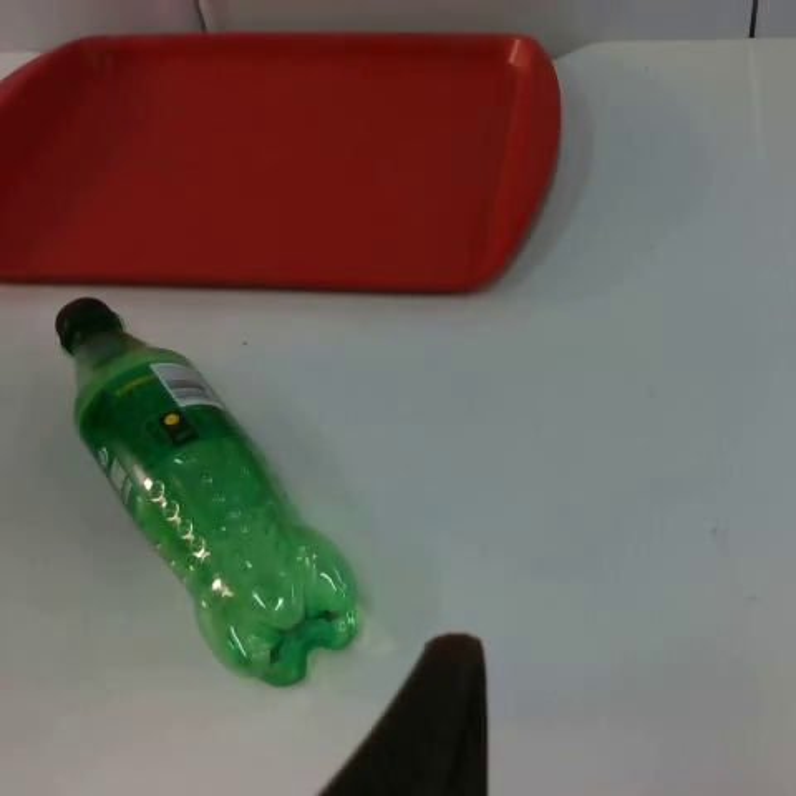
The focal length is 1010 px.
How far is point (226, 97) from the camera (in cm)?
70.9
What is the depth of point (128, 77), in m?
0.730
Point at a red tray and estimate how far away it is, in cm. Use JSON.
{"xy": [241, 161], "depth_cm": 65.9}
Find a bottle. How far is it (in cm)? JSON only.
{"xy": [271, 587], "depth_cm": 40.2}
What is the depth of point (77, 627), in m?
0.449
